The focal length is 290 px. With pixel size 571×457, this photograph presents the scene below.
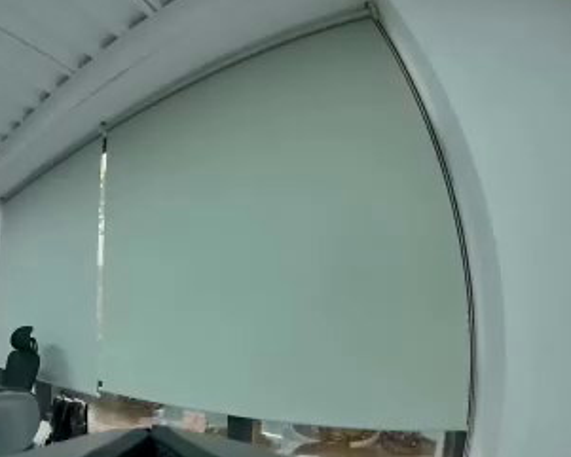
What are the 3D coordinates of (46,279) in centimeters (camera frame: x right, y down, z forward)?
(-168.0, 31.3, 153.8)

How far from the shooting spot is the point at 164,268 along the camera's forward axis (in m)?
1.309

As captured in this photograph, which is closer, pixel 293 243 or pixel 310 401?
pixel 310 401

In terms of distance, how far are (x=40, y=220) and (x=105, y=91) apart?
3.859 feet

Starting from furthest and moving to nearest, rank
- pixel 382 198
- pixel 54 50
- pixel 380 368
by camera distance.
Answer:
pixel 54 50 → pixel 382 198 → pixel 380 368

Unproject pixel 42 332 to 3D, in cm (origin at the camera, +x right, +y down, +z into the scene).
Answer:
(-166.7, 70.5, 141.5)

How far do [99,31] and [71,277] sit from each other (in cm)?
162.0

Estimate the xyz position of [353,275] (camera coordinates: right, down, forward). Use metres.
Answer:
(0.256, 0.168, 1.120)

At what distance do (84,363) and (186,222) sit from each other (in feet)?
3.522

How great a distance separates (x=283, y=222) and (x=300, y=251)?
14.0 cm

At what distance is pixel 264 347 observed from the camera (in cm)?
110.2

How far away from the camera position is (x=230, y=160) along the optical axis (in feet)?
4.544

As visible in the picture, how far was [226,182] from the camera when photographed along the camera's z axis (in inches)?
53.32

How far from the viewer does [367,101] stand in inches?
51.50

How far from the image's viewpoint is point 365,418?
3.128ft

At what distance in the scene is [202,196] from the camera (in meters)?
1.369

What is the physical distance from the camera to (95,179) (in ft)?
5.354

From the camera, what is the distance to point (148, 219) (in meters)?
1.418

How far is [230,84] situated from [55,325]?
187.7 centimetres

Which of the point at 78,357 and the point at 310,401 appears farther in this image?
the point at 78,357

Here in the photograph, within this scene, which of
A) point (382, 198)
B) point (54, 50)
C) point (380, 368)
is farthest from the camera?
point (54, 50)

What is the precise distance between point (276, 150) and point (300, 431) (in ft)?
4.369

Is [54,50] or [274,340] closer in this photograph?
[274,340]
